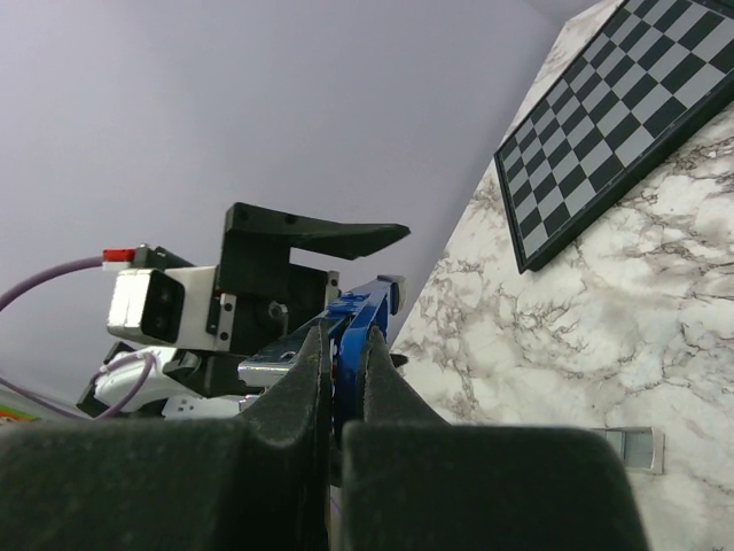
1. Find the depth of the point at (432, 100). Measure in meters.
Approx. 0.827 m
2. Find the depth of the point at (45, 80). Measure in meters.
Approx. 0.699 m
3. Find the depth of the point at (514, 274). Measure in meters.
Approx. 0.595 m
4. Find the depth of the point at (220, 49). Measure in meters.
Approx. 0.742 m
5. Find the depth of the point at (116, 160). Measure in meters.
Approx. 0.739 m
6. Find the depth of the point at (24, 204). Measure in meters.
Approx. 0.724 m
